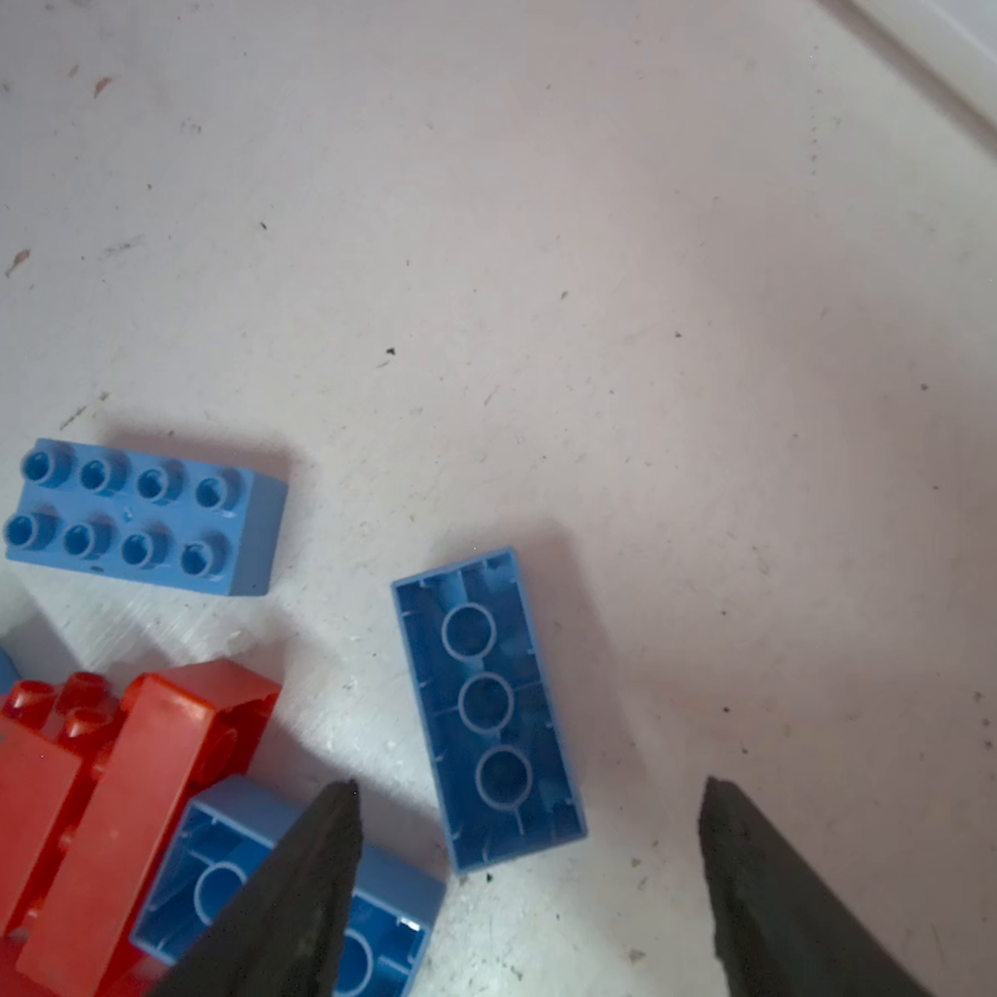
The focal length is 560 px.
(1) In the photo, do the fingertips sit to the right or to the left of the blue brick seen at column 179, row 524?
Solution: Right.
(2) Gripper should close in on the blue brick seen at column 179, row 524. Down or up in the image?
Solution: Up.
